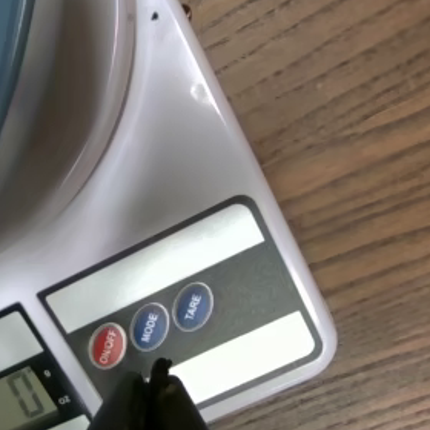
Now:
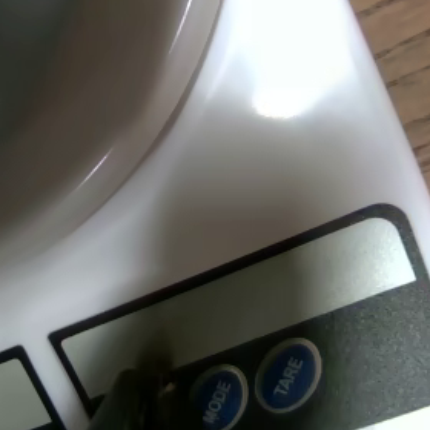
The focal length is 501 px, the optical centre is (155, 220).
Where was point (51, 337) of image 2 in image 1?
[38, 294]
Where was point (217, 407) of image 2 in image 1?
[150, 331]
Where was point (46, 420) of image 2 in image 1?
[40, 350]
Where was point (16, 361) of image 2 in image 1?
[16, 312]
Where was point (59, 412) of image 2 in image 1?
[47, 344]
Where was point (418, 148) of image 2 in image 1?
[275, 151]
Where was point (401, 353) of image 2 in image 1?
[260, 287]
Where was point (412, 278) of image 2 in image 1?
[262, 240]
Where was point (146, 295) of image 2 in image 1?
[98, 263]
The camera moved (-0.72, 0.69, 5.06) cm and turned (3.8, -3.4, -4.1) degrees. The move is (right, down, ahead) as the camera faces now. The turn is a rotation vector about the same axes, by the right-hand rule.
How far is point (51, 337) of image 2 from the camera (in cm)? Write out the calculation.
In image 1: (38, 294)
Lens distortion: small
With the camera's turn undone = (38, 294) rotated by (-3.8, 3.4, 4.1) degrees = (62, 320)
Shift in y = 320 - 337 = -17 px
Pixels from centre = 320 - 220 = 100 px
Depth = (focal length · move down - pixels from centre · move ahead) / shift = (501 · 0.69 - 100 · 5.06) / (-17) = (345.69 - 506) / (-17) = -160.31 / (-17) = 9.4 cm
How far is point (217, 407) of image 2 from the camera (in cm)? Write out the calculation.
In image 1: (150, 331)
Lens distortion: small
With the camera's turn undone = (150, 331) rotated by (-3.8, 3.4, 4.1) degrees = (171, 367)
Shift in x = 171 - 217 = -46 px
Pixels from centre = 171 - 155 = 16 px
Depth = (focal length · move right - pixels from centre · move ahead) / shift = (501 · (-0.72) - 16 · 5.06) / (-46) = (-360.72 - 80.96) / (-46) = -441.68 / (-46) = 9.6 cm
